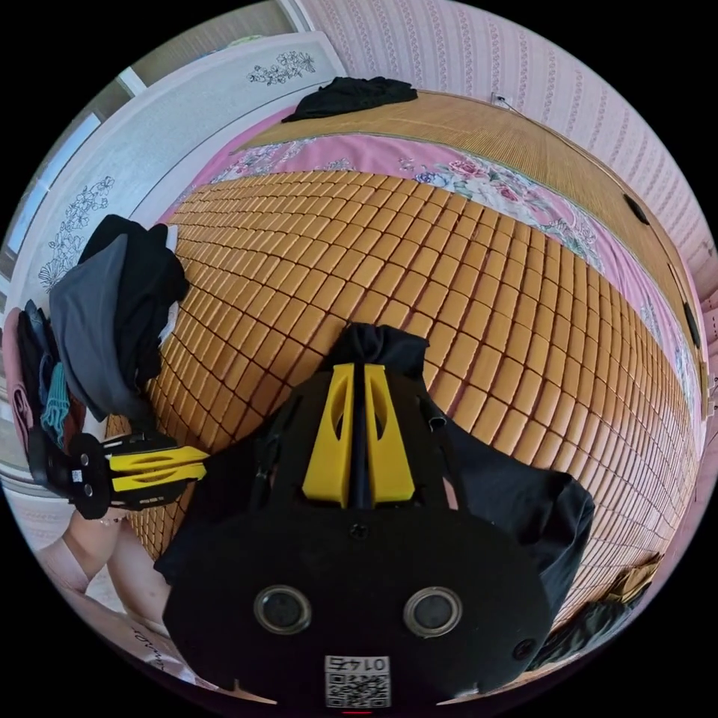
- depth to the spot at pixel (x=453, y=303): 16.8 centimetres
- true distance the spot at pixel (x=492, y=338) to the spot at pixel (x=453, y=303): 4.5 centimetres
- measured depth of the spot at pixel (x=224, y=268): 22.9 centimetres
- the spot at pixel (x=296, y=371) z-depth: 17.8 centimetres
- nearer to lens (the spot at pixel (x=511, y=519) / the spot at pixel (x=511, y=277)): the spot at pixel (x=511, y=519)
